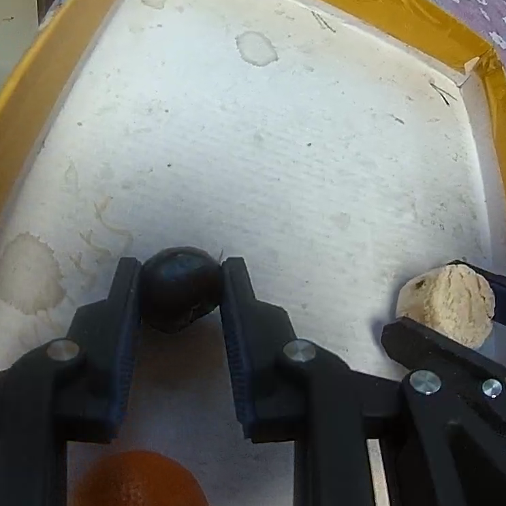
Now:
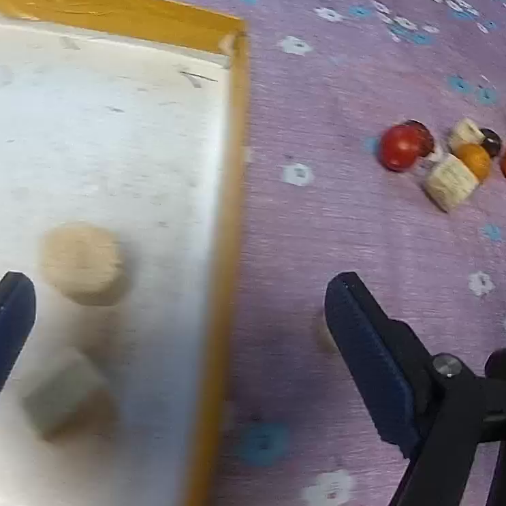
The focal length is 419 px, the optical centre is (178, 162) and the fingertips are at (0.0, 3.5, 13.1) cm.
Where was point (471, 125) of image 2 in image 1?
out of view
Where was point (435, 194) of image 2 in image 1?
out of view
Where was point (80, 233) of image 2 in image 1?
[467, 280]
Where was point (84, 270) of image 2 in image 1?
[472, 323]
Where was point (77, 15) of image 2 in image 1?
out of view
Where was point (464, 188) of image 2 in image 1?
out of view
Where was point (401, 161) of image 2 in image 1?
out of view
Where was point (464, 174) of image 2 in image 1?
out of view
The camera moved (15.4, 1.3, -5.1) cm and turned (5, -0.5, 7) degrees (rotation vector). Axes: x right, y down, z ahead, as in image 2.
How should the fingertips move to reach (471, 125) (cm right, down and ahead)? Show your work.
Same point in image 1: out of view, so can't triangulate
Depth by eye: about 25.4 cm
Right of the camera: about 21.7 cm
Down from the camera: about -2.7 cm
Offset = (right, down, depth) - fingertips = (21.7, -2.7, 25.4) - (0.0, 3.5, 13.1) = (21.7, -6.2, 12.3) cm
Is that point where the fingertips would close? no
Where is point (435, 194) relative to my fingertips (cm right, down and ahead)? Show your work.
Same point in image 1: out of view, so can't triangulate
Depth by eye: about 23.4 cm
Right of the camera: about 16.6 cm
Down from the camera: about 2.1 cm
Offset = (right, down, depth) - fingertips = (16.6, 2.1, 23.4) - (0.0, 3.5, 13.1) = (16.6, -1.4, 10.3) cm
Is that point where the fingertips would close? no
